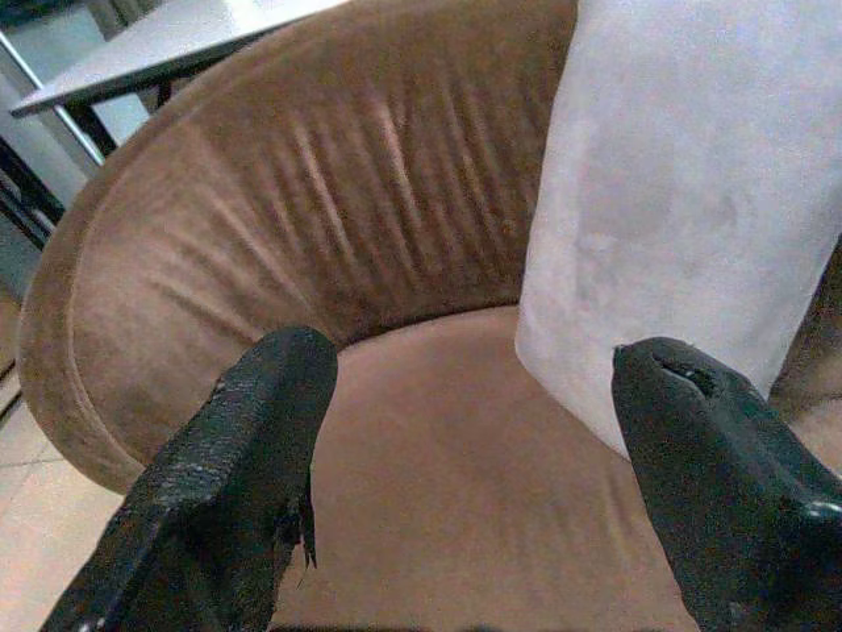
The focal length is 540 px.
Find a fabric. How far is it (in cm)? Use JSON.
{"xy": [337, 183], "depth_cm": 63.6}
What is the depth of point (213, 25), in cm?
84.7
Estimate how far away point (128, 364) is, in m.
0.553
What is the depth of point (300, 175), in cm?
63.2
